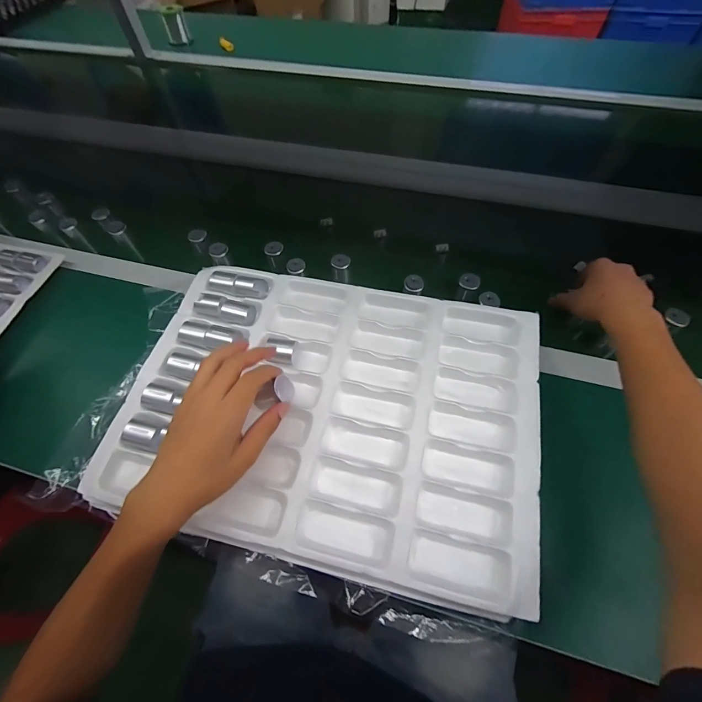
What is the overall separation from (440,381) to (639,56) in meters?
1.830

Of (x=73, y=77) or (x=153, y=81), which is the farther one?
(x=73, y=77)

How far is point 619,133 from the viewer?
1580 millimetres

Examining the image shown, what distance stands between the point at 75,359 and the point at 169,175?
2.697ft

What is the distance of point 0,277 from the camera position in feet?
1.792

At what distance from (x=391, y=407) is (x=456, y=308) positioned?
0.512 feet

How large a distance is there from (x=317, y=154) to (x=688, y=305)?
0.892m

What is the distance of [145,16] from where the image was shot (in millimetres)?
929

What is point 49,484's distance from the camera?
40.5cm

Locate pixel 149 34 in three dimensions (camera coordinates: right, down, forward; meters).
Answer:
(-0.550, -0.863, 0.949)

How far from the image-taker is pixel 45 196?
2.077 ft

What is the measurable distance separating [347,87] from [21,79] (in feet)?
4.818

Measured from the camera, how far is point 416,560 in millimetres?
328

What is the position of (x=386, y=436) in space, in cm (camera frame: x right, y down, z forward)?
(4.0, 9.5, 38.9)

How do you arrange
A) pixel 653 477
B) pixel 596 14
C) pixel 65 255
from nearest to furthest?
pixel 653 477
pixel 65 255
pixel 596 14

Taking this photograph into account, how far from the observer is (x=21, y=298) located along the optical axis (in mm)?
533

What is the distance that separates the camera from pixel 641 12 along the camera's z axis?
1785mm

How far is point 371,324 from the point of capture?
46.0 centimetres

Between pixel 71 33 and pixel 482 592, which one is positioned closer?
pixel 482 592

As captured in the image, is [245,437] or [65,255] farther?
[65,255]

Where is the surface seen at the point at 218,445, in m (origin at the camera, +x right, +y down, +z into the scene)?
(-0.113, 0.080, 0.297)

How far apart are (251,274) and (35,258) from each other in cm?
38.0

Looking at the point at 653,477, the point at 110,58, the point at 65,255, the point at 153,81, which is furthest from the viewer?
the point at 110,58
